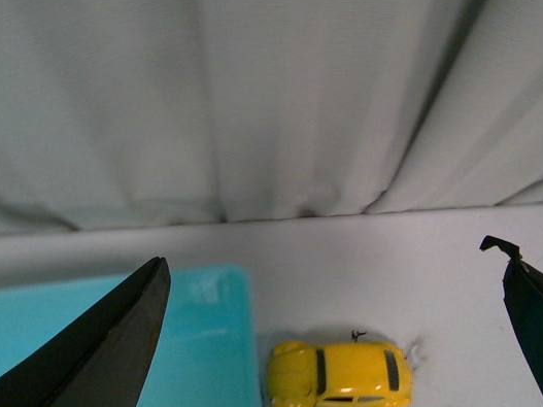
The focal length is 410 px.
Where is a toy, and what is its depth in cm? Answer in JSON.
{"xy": [334, 378], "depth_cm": 26.7}
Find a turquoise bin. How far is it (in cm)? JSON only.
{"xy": [203, 371], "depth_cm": 29.9}
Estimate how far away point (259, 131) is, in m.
0.249
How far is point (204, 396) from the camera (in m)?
0.289
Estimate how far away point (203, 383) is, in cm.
29.4
